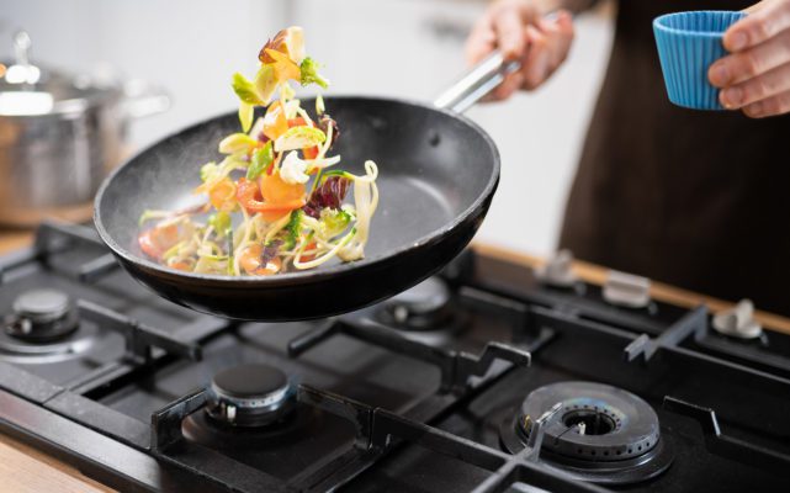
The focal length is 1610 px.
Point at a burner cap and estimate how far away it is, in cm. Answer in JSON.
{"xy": [593, 431], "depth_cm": 113.1}
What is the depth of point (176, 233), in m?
1.170
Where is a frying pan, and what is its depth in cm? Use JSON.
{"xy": [401, 227], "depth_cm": 121.3}
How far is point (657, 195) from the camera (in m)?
1.675
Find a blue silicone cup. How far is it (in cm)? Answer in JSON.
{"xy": [692, 54], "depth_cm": 109.2}
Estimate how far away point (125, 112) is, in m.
1.524
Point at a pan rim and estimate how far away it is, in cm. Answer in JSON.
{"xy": [308, 272], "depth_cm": 101.2}
